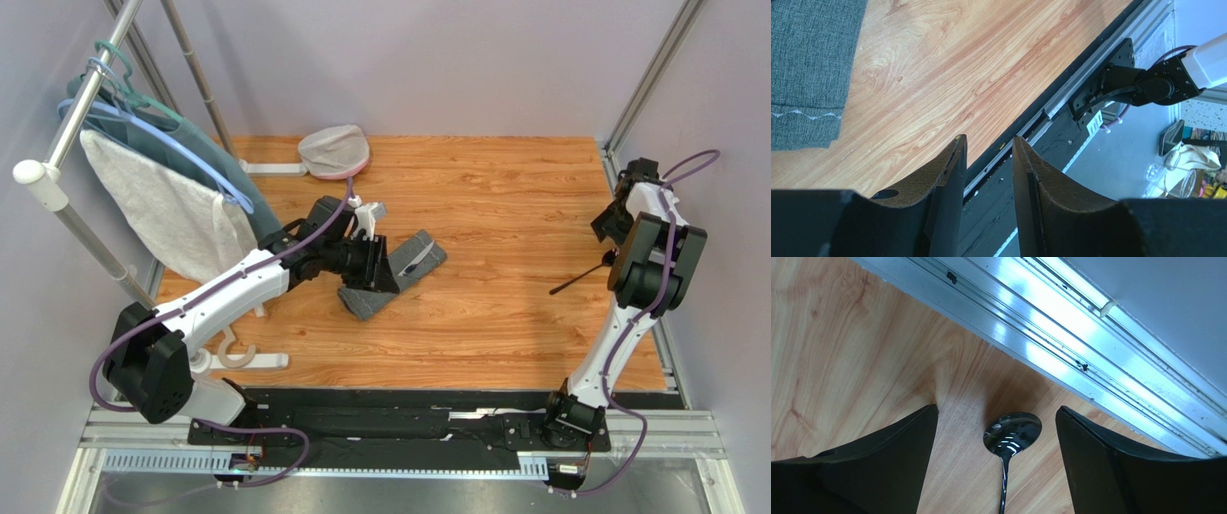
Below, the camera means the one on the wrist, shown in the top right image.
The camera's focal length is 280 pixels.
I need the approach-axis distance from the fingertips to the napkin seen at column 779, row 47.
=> 6.8 cm
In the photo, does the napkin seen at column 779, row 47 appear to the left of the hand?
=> yes
